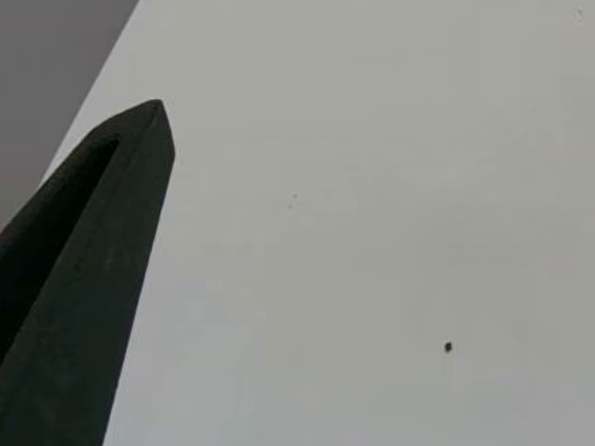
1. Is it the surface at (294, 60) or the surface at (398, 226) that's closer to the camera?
The surface at (398, 226), it seems.
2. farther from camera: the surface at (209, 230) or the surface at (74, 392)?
The more distant is the surface at (209, 230).
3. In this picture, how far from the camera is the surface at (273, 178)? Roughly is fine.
The depth is 0.47 metres.
